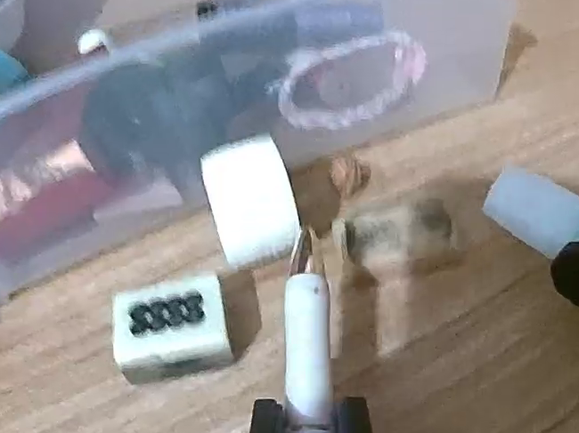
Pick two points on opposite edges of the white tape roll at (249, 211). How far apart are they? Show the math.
Actual size: about 2.6 cm
Opposite edges: (211, 214), (293, 192)
Size in the image = sqrt((293 - 211)^2 + (214 - 192)^2) = 85 px
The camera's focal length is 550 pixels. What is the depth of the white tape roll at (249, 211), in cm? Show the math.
Depth = focal length * actual size / size in the image = 550 * 2.6 / 85 = 16.8 cm
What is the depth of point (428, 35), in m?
0.198
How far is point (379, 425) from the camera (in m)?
0.149
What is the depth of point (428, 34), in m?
0.197
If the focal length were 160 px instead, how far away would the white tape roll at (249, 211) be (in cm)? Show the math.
Depth = focal length * actual size / size in the image = 160 * 2.6 / 85 = 4.9 cm
